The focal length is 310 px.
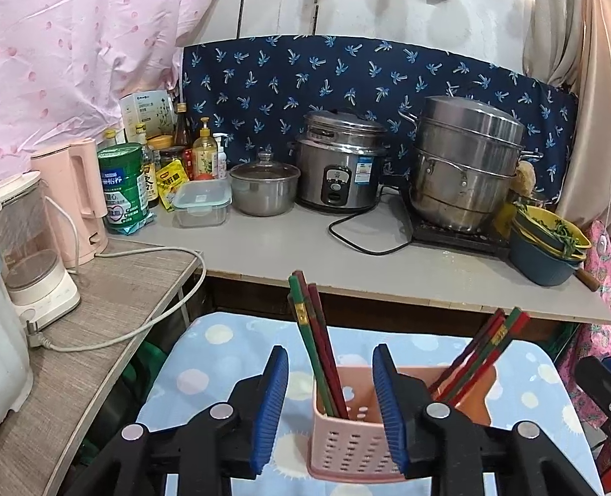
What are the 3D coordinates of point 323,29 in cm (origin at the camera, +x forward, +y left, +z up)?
(90.7, -4.7, 79.6)

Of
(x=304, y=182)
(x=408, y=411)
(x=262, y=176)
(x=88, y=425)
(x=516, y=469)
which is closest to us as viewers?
(x=516, y=469)

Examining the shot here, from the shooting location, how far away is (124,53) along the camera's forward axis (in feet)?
2.147

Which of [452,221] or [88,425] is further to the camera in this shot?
[452,221]

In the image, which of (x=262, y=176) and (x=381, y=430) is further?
(x=262, y=176)

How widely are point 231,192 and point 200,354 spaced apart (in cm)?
47.1

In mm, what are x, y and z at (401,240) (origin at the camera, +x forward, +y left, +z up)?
(742, -240, 22)

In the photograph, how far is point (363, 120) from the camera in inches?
30.29

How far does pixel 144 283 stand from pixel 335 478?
42.5 cm

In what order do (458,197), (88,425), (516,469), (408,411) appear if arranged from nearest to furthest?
(516,469) → (408,411) → (88,425) → (458,197)

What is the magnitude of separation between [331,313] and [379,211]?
396 millimetres

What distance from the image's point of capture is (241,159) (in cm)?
114.7

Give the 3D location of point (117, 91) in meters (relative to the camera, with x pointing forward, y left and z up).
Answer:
(0.727, 0.586, 0.492)

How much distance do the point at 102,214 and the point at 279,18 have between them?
92.5cm

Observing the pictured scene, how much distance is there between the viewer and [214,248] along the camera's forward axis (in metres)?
0.650

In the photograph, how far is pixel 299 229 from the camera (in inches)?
29.63

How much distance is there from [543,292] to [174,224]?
0.950 m

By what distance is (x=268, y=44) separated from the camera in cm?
86.9

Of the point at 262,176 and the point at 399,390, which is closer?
the point at 399,390

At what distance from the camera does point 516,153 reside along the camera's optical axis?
59.3cm

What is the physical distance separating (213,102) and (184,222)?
0.569m

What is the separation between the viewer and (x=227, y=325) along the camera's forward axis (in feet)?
1.657

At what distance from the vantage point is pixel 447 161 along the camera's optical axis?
0.634m
